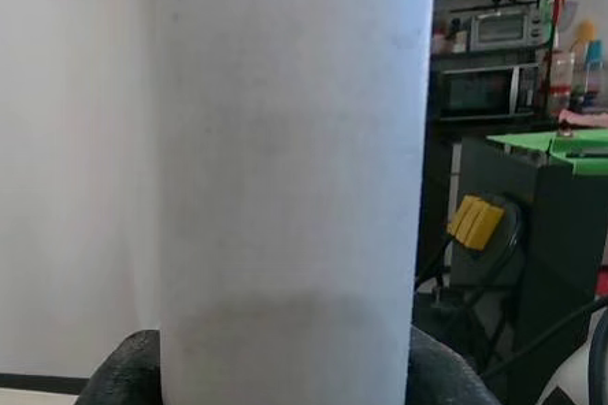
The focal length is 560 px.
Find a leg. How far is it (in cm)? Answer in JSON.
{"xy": [285, 301], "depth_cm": 5.8}
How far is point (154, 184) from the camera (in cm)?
6.2
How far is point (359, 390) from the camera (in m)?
0.060
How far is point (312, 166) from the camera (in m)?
0.057
